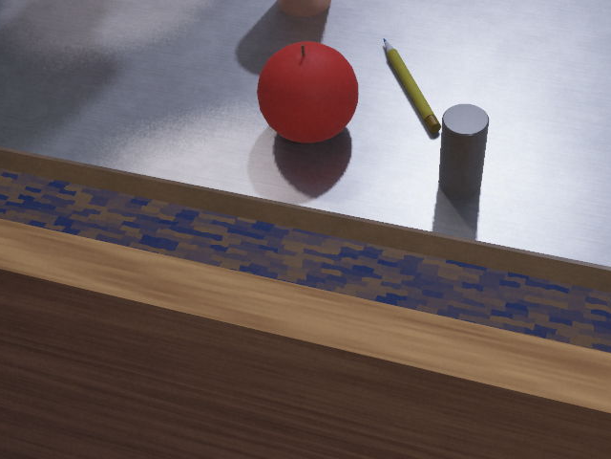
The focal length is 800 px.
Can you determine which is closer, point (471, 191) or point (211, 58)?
point (471, 191)

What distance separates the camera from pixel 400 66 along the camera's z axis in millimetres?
711

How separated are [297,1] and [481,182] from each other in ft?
0.897

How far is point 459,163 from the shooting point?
59.2cm

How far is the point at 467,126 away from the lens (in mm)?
573

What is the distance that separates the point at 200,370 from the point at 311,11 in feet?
1.816

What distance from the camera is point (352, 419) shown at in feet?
0.937

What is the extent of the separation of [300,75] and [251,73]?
0.130m

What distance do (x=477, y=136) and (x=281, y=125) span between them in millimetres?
158

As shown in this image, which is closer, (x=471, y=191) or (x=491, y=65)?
(x=471, y=191)

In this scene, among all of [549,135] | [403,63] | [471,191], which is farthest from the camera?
[403,63]

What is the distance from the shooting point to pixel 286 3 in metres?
0.776

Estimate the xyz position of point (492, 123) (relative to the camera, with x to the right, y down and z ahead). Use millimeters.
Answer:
(157, -89, 670)

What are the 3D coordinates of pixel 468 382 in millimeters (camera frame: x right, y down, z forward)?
(49, 46, 240)

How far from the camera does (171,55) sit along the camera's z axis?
76.3 cm

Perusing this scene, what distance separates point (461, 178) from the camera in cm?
60.3

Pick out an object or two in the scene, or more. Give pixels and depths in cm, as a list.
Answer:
- pen [412,88]: 69.1 cm
- cylinder [462,149]: 57.9 cm

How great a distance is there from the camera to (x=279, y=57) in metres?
0.634
